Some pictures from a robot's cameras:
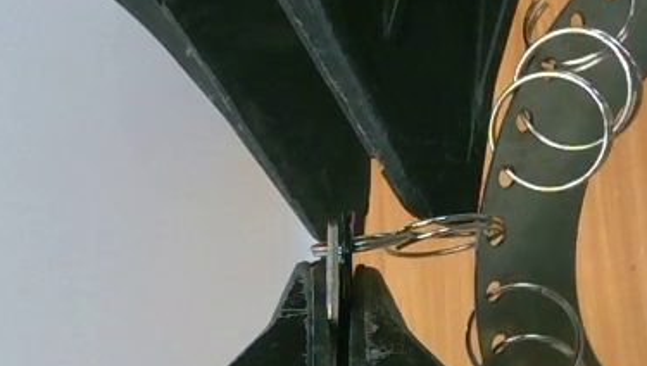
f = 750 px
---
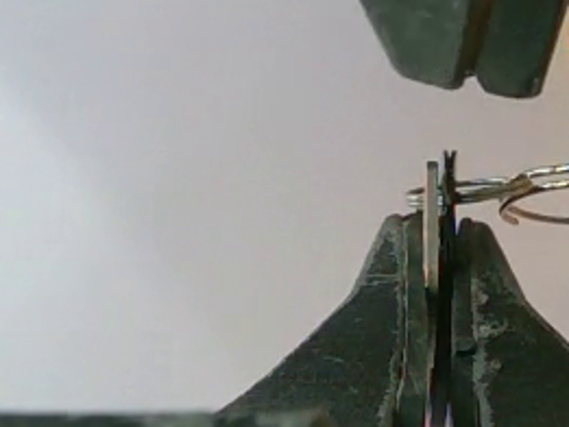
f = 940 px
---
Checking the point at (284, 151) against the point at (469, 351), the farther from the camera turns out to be the point at (284, 151).
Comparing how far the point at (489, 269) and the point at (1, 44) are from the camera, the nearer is the point at (489, 269).
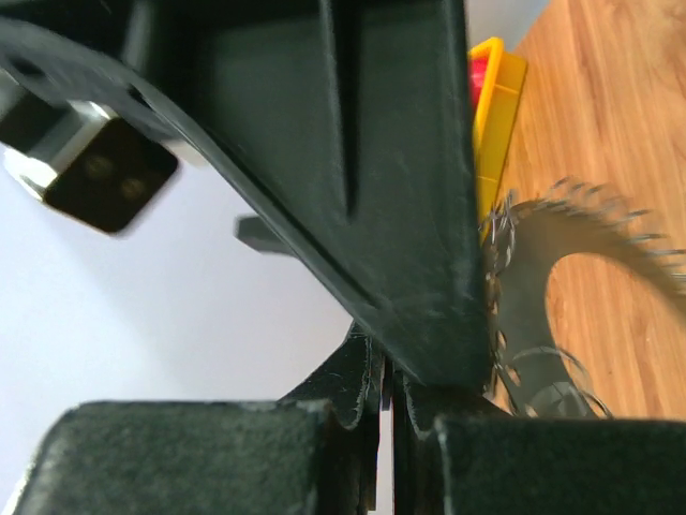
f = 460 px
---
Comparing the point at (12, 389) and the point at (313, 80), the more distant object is the point at (12, 389).
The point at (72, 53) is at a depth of 9.6 cm.
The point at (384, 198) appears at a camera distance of 8.1 cm.
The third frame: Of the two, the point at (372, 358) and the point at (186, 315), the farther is the point at (186, 315).
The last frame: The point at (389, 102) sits 8.5 cm from the camera.
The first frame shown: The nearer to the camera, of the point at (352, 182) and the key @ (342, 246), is the key @ (342, 246).
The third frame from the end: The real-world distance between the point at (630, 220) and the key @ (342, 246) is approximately 37.2 cm.
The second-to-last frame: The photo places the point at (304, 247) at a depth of 76.5 cm.
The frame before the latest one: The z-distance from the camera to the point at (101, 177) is 76.6 cm.
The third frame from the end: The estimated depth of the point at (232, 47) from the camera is 17.1 cm.
